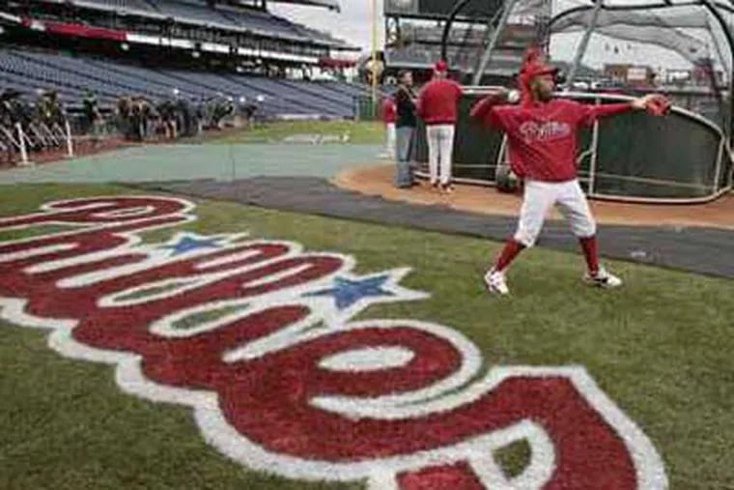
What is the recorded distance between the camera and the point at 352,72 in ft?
221

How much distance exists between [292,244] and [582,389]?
4278mm

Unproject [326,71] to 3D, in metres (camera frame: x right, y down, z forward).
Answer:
(-3.06, -13.25, 65.25)

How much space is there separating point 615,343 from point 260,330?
2239mm

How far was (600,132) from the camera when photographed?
1170 cm

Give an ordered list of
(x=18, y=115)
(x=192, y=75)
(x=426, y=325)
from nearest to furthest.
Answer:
1. (x=426, y=325)
2. (x=18, y=115)
3. (x=192, y=75)

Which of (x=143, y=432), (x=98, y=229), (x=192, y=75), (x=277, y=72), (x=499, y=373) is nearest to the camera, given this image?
(x=143, y=432)

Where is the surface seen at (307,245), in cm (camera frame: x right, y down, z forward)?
(-57, 1, 820)

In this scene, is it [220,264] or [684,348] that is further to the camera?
[220,264]

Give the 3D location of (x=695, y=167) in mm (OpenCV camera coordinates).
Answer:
(4509, -1059, 11734)

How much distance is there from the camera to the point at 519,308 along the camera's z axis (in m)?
5.95

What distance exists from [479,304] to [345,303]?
958mm

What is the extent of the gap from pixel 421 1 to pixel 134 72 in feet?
69.5

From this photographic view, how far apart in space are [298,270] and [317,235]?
5.33 ft

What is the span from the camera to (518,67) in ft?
47.4

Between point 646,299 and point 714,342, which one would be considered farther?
point 646,299

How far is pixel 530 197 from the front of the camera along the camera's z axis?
643 cm

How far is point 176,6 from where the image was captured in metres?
49.3

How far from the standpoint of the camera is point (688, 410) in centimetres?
421

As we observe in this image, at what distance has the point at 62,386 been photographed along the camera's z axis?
4.58 meters

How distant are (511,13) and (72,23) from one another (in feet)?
103

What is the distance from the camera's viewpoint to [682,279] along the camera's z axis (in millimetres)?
6820

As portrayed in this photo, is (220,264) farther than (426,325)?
Yes
